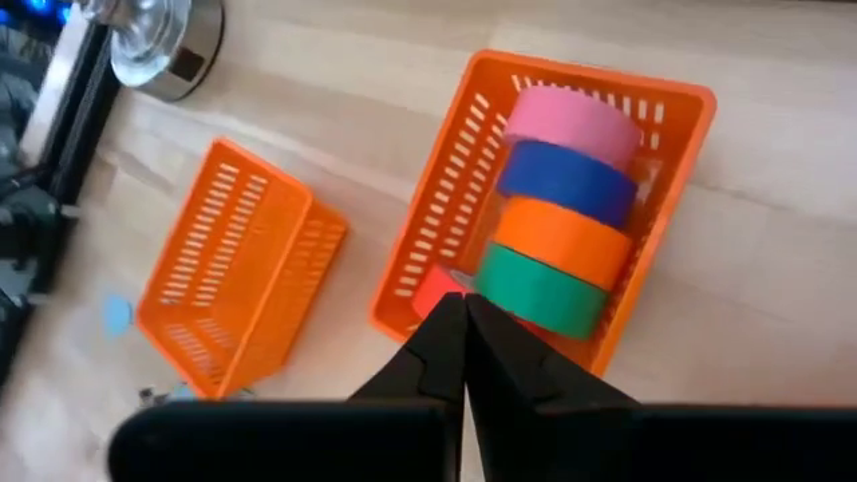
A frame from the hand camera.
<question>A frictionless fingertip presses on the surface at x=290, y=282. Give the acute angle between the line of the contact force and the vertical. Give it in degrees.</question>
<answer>79</answer>
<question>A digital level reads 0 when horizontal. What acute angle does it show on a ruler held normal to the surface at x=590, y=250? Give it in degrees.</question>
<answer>54</answer>
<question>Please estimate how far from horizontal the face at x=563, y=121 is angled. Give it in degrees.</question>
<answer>10</answer>
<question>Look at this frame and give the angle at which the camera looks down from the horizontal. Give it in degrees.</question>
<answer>62</answer>
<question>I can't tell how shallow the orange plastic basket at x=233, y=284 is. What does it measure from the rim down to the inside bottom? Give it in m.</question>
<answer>0.054</answer>
